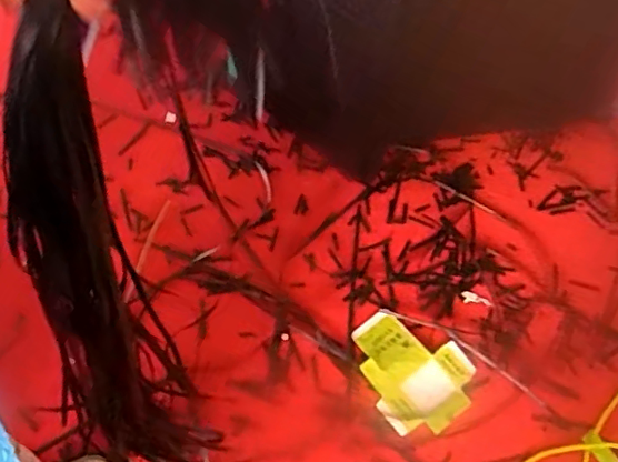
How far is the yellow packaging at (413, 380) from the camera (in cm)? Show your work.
Edge pixels: (365, 321), (450, 423)
Physical size ≈ 25.7 cm
Apparent size = sqrt((450 - 365)^2 + (423 - 321)^2) = 133 px
Focal length ≈ 630 px
Distance from the camera = focal length * physical size / apparent size = 630 * 25.7 / 133 = 121.7 cm
